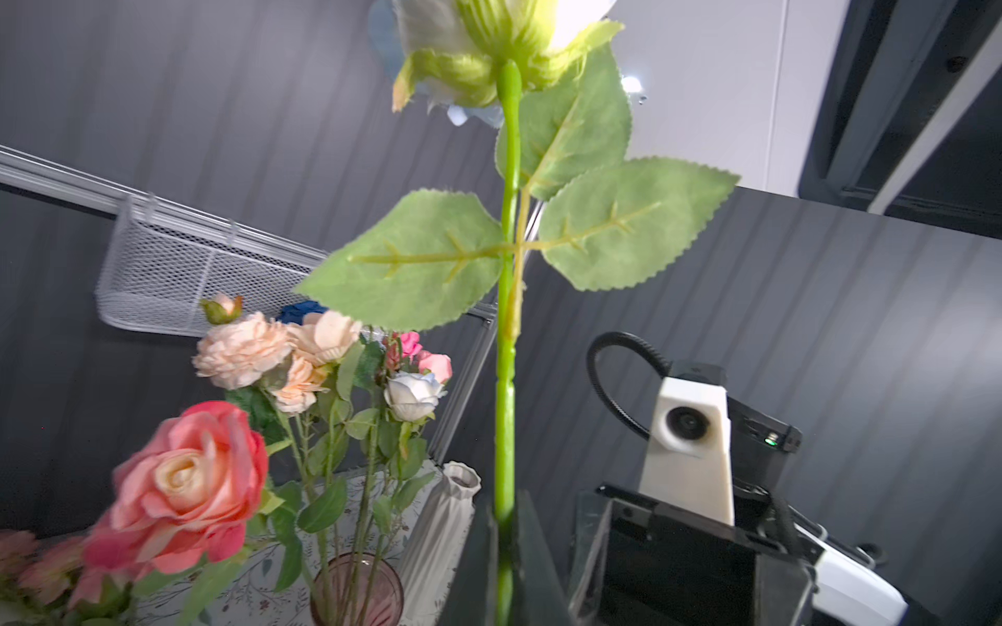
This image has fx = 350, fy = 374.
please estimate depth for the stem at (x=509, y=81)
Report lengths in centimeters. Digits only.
9.2

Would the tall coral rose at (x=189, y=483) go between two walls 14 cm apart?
Yes.

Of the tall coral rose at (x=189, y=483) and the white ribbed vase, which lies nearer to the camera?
tall coral rose

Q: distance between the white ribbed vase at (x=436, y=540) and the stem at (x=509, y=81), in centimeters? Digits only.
64.1

